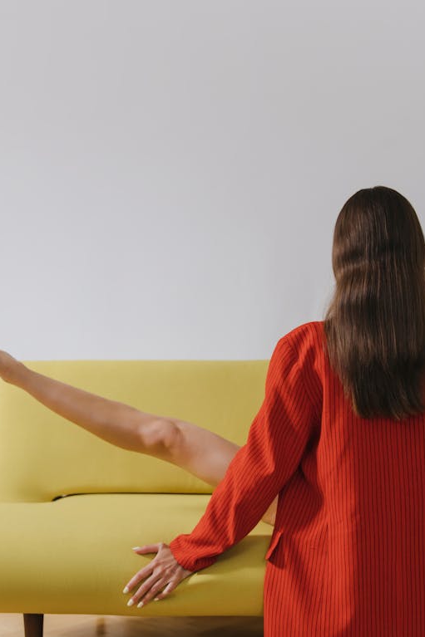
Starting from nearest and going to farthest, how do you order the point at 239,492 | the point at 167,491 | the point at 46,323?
the point at 239,492 < the point at 167,491 < the point at 46,323

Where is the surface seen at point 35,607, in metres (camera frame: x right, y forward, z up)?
(-0.34, 1.55, -0.56)

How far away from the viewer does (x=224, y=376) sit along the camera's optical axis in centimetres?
236

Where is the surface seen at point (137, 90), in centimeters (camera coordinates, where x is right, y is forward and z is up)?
(-27, 292, 81)

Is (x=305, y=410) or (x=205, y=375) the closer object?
(x=305, y=410)

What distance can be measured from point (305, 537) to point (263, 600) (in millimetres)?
148

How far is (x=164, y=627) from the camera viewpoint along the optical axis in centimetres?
238

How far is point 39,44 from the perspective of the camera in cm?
291

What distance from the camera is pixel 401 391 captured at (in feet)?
4.91

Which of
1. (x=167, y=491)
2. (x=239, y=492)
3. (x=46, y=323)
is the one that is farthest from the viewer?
(x=46, y=323)

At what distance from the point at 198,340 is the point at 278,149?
0.73 meters

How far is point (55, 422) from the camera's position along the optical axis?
7.36ft

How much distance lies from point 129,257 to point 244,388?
76 cm

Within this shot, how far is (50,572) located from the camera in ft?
5.01

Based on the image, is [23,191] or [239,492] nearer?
[239,492]

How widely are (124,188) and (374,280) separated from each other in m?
1.50

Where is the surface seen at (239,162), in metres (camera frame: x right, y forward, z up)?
(0.10, 2.91, 0.55)

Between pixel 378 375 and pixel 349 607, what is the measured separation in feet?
1.39

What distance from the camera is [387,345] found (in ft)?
4.97

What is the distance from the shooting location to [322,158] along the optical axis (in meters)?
2.94

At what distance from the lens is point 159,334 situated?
9.33ft

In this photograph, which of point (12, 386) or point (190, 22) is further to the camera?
point (190, 22)

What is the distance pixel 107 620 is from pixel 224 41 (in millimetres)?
2012
